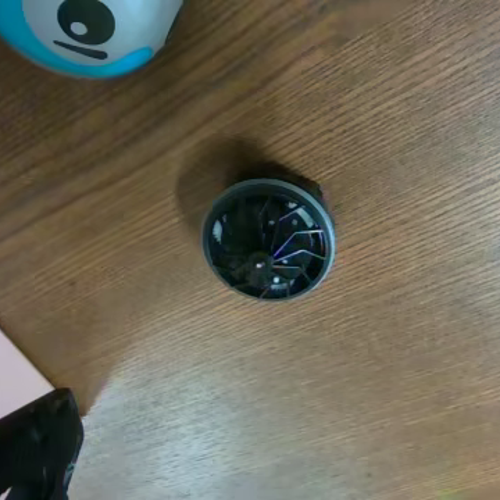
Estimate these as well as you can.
The blue toy near (93,39): nearer than 26 cm to the end effector's fingertips? yes
Is the black round disc toy near (268,234) within a radius of 20 cm around the gripper fingertips? yes
